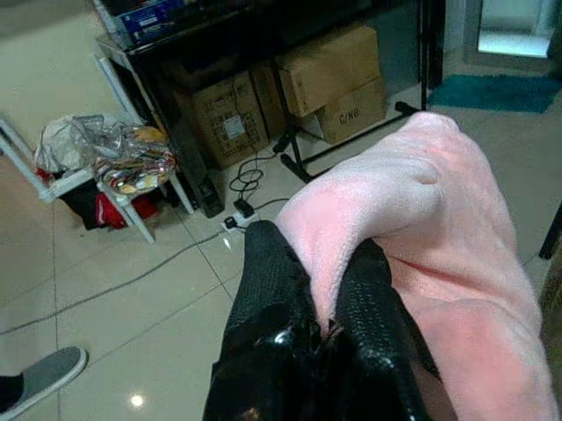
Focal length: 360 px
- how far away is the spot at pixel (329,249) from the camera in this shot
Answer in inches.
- 2.7 in
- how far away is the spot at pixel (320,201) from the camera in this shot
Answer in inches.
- 3.1 in
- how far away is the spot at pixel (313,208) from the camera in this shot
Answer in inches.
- 3.1 in
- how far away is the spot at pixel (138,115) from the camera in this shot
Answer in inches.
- 58.7 in
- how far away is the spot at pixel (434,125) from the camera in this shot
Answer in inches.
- 7.2 in
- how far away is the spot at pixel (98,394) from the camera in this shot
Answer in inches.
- 39.2 in
